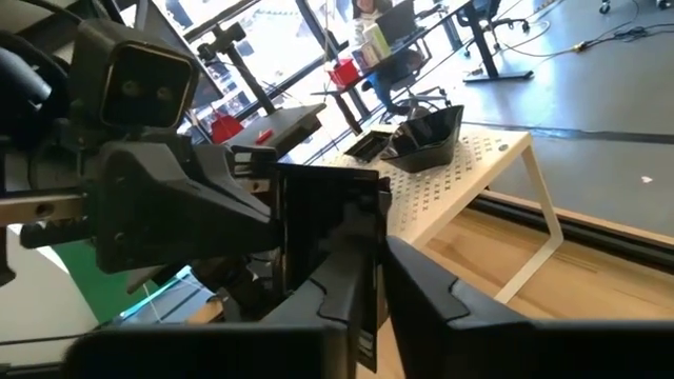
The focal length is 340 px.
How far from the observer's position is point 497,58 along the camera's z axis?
3428mm

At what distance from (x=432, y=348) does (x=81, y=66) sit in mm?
209

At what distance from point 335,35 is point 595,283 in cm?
349.1

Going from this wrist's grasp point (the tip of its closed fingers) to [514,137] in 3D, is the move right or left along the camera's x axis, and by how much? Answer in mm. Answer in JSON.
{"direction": "right", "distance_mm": 165}

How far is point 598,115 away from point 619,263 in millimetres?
2043

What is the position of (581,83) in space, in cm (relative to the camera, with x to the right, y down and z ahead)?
(161.0, -71.8, 227.9)

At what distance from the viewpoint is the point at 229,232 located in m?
0.146

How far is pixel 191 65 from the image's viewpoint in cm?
19.3

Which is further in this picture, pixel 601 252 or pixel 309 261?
pixel 601 252

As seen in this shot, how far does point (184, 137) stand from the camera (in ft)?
0.662

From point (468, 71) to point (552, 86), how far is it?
3.957 feet

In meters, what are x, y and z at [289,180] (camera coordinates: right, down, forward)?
(-0.020, -0.004, 0.127)

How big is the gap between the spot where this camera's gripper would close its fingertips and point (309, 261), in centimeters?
2.8

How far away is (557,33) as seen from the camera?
10.193 ft

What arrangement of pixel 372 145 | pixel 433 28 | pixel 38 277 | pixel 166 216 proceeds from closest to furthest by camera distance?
1. pixel 166 216
2. pixel 372 145
3. pixel 433 28
4. pixel 38 277

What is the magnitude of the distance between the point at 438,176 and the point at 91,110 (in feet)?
1.004

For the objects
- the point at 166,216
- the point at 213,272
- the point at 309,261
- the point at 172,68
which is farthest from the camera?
the point at 213,272

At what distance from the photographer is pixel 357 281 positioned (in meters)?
0.075

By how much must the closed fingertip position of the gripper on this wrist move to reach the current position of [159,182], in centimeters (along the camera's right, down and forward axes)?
(-9.0, -2.2, 3.8)

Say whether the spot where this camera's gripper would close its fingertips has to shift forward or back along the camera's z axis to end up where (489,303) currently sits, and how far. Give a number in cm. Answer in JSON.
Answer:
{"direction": "back", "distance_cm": 4.6}

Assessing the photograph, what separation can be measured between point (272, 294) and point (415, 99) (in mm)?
3028

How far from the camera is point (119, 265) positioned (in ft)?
0.493

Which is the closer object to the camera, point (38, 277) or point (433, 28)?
point (433, 28)

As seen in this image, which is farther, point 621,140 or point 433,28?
point 433,28

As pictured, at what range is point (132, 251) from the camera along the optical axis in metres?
0.153

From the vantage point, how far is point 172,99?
194mm

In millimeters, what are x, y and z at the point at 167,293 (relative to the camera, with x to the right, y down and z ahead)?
(-1562, 919, 3016)
